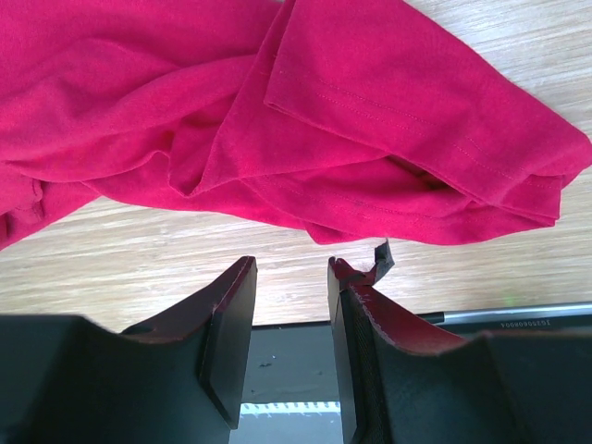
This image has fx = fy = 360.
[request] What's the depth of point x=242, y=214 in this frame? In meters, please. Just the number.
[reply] 0.246
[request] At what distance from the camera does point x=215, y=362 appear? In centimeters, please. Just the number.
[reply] 7.9
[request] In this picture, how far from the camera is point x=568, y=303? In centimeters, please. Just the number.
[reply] 26.6
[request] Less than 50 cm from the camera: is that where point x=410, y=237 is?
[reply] yes
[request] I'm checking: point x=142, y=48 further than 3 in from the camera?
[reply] yes
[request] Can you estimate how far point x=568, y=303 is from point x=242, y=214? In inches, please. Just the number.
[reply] 9.8
